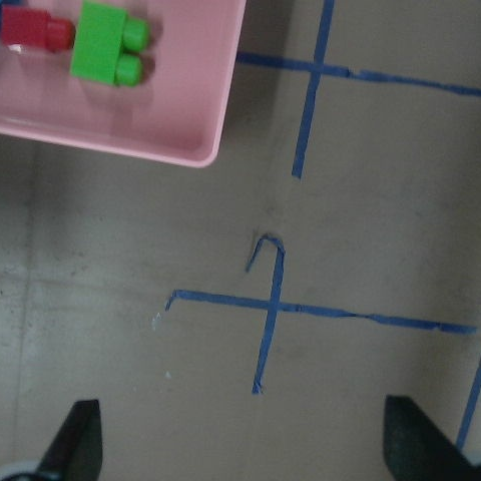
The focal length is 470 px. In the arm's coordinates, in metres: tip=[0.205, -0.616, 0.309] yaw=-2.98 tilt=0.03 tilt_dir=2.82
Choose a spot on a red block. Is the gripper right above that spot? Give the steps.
Red block: pixel (30, 27)
Going straight down, the gripper lands at: (209, 258)
Error right in the image ≈ -0.149 m
Error up in the image ≈ 0.210 m
Image right, in the arm's axes = (cos(yaw), sin(yaw)) = (cos(-2.98), sin(-2.98)) = (-0.987, -0.161)
Image up, in the arm's axes = (-sin(yaw), cos(yaw)) = (0.161, -0.987)
Move = error right × image right + error up × image up = -0.149 × (-0.987, -0.161) + 0.210 × (0.161, -0.987) = (0.181, -0.183) m
Target = tip + move = (0.205, -0.616) + (0.181, -0.183) = (0.386, -0.799) m
Distance to move = √(0.181² + (-0.183)²) = 0.257 m
Lined up (within 0.02 m)? 0.257 ≥ 0.02, so no
